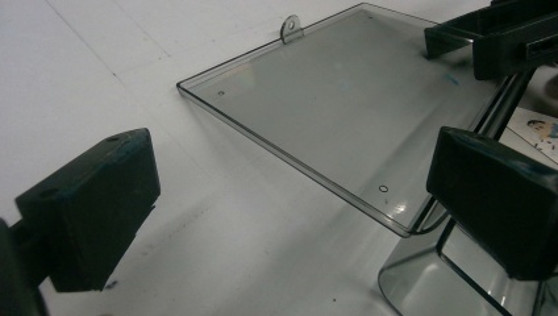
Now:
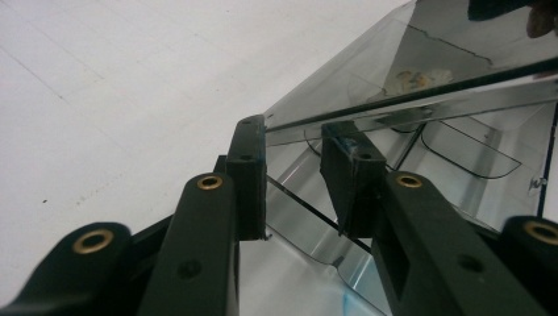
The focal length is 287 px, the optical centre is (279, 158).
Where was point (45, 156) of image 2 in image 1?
hidden
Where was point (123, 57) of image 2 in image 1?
[194, 30]
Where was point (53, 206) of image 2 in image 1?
hidden
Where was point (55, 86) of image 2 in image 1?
[106, 56]
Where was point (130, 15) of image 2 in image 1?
out of view
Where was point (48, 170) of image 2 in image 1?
hidden
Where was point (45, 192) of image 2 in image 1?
hidden
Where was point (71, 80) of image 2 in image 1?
[128, 52]
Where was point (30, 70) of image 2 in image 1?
[72, 26]
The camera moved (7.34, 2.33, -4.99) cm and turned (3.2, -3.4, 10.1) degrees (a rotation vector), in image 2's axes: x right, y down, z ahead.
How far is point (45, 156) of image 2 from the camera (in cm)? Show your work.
Match in image 1: hidden, so can't triangulate
Depth ≈ 16.9 cm
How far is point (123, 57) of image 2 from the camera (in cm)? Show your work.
Match in image 1: (194, 30)
Lens distortion: small
With the camera's turn undone = (194, 30) rotated by (-3.2, 3.4, -10.1) degrees = (195, 65)
Parallax in x = 195 - 123 = 72 px
Pixels from centre = 195 - 279 = -84 px
Depth = (focal length · move right - pixels from centre · move ahead) / parallax = (287 · 7.34 - (-84) · (-4.99)) / 72 = (2106.58 - 419.16) / 72 = 1687.42 / 72 = 23.4 cm
